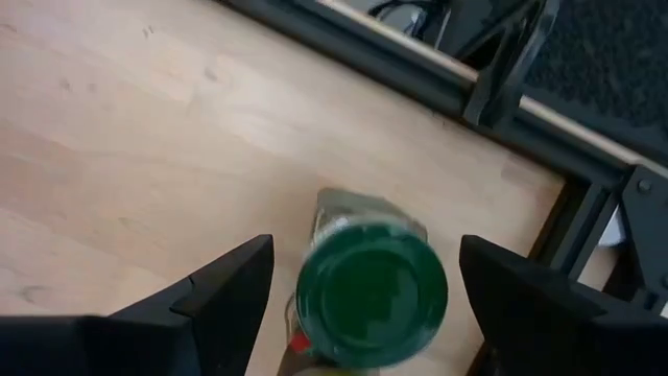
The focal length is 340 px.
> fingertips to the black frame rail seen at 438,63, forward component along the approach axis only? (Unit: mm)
99 mm
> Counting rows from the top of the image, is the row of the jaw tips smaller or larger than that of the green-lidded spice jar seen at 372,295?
smaller
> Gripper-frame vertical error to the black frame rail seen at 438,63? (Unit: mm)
56 mm up
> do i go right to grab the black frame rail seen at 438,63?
yes
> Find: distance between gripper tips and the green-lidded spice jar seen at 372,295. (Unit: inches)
0.6 in
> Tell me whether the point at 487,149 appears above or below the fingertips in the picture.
above
